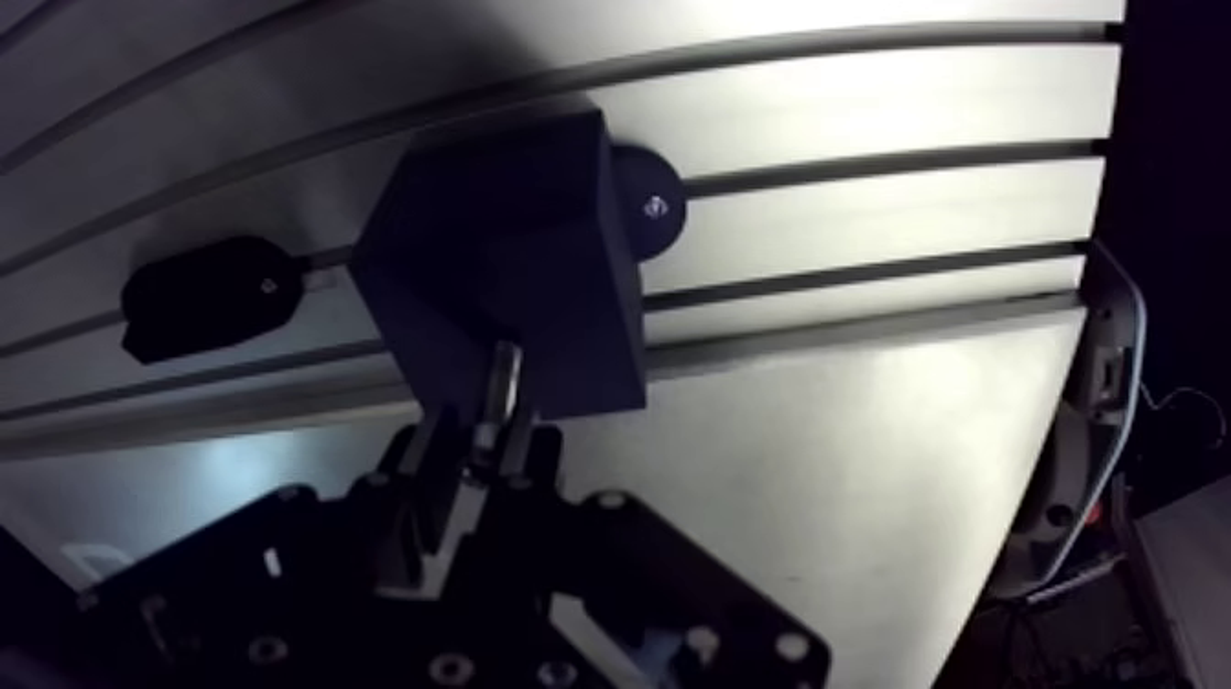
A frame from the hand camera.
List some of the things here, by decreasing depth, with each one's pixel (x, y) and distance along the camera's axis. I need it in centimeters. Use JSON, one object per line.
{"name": "dark blue rounded bracket", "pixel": [651, 193], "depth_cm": 23.7}
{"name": "dark blue box", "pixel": [469, 246], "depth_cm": 19.1}

